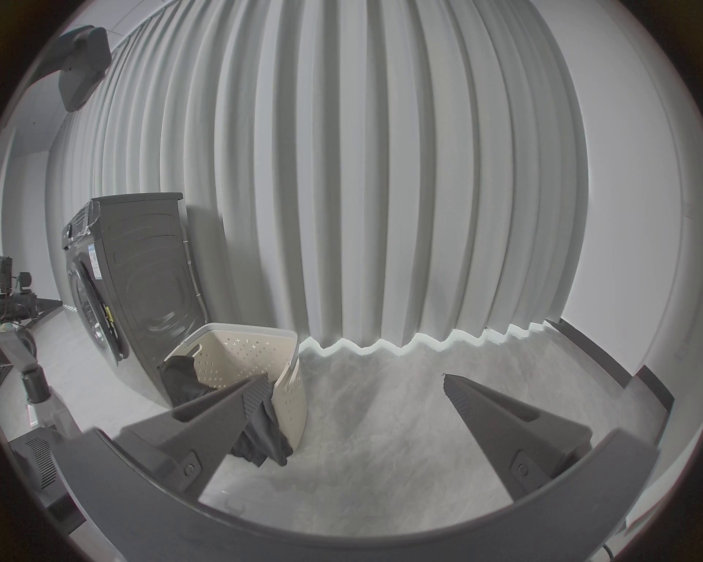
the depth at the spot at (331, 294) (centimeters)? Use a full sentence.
The spot at (331, 294) lies at roughly 90.0 centimeters from the camera.

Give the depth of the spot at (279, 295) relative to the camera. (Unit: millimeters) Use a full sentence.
From the viewpoint of this photo, the spot at (279, 295) is 888 millimeters away.

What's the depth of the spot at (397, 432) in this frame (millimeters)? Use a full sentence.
In camera coordinates, the spot at (397, 432) has a depth of 550 millimeters.

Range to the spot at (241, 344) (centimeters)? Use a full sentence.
Measured from the camera, the spot at (241, 344) is 59.7 centimeters away.

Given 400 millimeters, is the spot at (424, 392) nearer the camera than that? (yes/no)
No.

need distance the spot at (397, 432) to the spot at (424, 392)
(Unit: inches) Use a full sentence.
Measured point to point, the spot at (397, 432) and the spot at (424, 392) are 8.7 inches apart.

